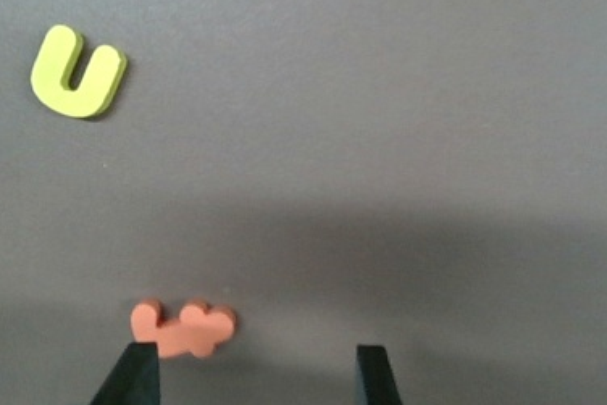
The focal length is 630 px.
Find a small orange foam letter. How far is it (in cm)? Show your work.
Pixel: (183, 326)
Endpoints: (131, 328), (234, 331)
Apparent size = sqrt((234 - 131)^2 + (331 - 328)^2) = 103 px
Actual size ≈ 3.2 cm
Distance from the camera = focal length * actual size / apparent size = 630 * 3.2 / 103 = 19.6 cm
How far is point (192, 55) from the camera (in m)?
0.195
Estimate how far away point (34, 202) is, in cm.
19.8
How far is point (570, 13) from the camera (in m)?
0.195
